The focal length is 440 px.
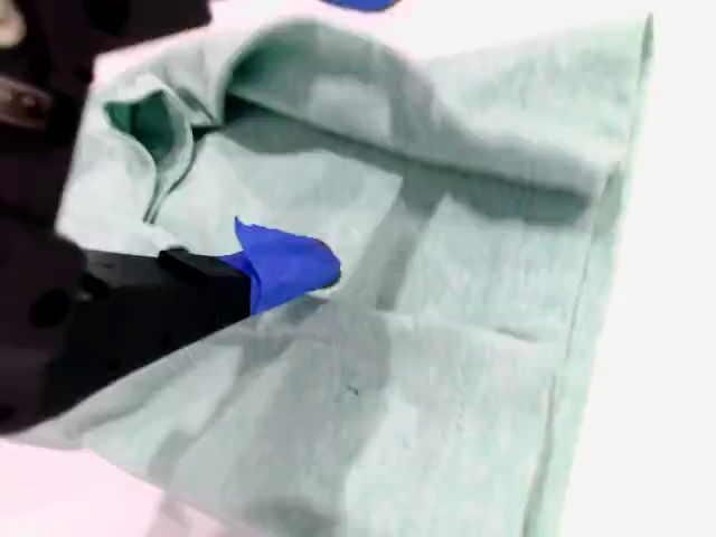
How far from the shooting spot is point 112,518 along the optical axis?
151 mm

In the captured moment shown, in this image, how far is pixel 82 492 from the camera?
16.3 cm

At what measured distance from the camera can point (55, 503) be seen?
0.552ft

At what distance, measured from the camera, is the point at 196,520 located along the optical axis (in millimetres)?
134
